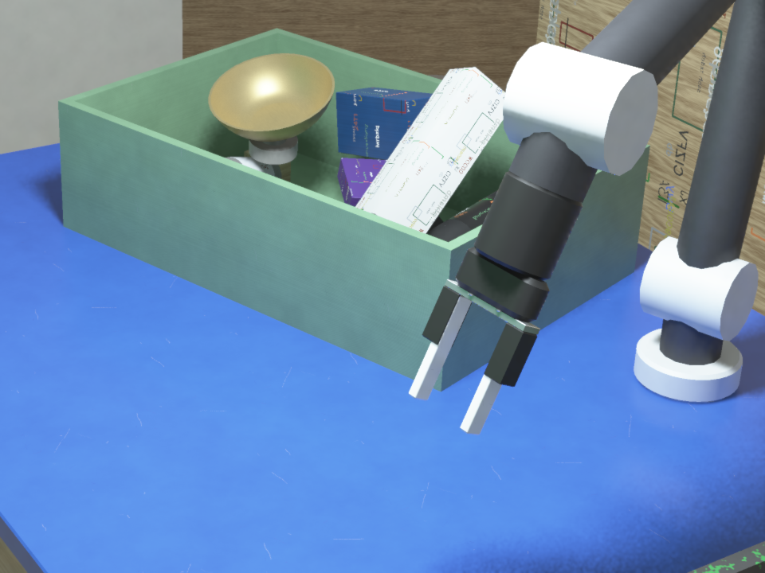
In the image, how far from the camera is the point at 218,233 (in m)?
1.98

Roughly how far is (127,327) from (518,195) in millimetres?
686

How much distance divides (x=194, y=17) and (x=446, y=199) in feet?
10.97

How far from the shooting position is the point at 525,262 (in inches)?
54.78

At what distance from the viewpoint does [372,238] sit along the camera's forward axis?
182.4 centimetres

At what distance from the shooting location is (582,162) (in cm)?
138.3

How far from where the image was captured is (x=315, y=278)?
1.90 m

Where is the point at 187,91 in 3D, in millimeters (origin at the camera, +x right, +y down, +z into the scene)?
(-256, -257, 2243)

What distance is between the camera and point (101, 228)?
2.11m

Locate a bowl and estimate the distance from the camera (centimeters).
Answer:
[272,96], 219.8 centimeters

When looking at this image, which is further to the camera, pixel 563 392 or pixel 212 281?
pixel 212 281

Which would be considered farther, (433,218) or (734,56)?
(433,218)

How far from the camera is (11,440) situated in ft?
5.62

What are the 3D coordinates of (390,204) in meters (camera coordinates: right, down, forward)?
(0.009, -0.093, 1.932)

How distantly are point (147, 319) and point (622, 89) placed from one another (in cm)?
78.2

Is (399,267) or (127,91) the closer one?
(399,267)

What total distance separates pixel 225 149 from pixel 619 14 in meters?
0.97

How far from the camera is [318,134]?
2365 millimetres
